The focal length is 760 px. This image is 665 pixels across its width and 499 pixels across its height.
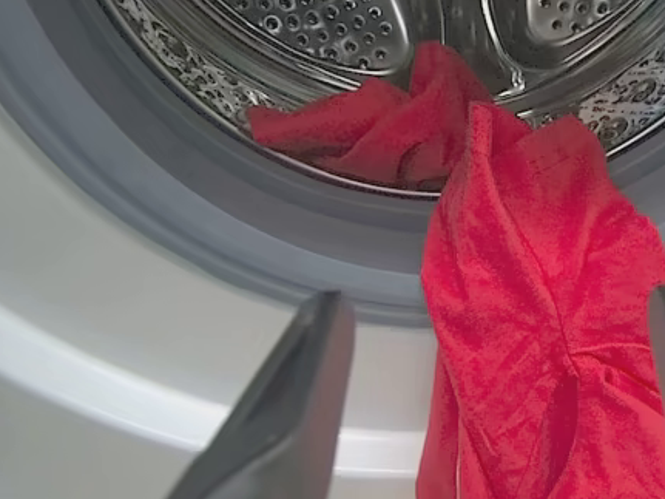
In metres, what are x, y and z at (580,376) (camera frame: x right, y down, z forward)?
(0.095, 0.050, 0.277)

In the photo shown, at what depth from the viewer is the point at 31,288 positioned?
0.308 metres

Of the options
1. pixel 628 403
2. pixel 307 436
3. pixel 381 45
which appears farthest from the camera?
pixel 381 45

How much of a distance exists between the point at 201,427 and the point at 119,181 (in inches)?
4.54

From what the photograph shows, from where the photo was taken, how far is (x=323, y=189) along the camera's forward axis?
1.094 ft

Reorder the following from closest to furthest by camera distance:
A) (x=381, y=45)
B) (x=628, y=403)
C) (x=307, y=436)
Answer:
(x=307, y=436), (x=628, y=403), (x=381, y=45)

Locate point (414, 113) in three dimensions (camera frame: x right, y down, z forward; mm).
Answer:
(37, -60, 334)

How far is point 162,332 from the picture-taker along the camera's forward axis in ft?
1.050

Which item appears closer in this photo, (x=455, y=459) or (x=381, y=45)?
(x=455, y=459)

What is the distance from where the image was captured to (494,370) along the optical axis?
282 mm

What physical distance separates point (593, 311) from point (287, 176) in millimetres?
141

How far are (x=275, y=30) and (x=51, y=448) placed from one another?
0.359 m

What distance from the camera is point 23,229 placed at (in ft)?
0.959

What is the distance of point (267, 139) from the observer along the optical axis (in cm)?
34.2

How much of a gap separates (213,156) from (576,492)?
0.190 m

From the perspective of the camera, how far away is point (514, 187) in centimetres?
28.6

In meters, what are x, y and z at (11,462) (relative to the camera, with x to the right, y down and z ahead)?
(-0.128, 0.088, 0.340)

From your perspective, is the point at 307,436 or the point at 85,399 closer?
the point at 307,436

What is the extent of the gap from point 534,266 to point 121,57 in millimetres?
169

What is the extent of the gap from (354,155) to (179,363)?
0.115 m

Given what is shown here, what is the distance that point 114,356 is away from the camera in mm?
325

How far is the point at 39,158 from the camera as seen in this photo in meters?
0.275
